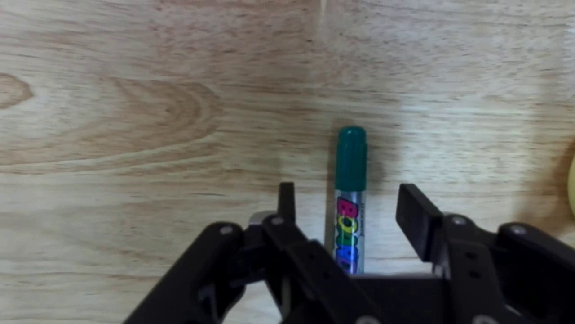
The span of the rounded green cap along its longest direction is 1.3 in.
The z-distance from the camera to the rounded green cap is 6.8 in.
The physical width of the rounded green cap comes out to 0.6 in.
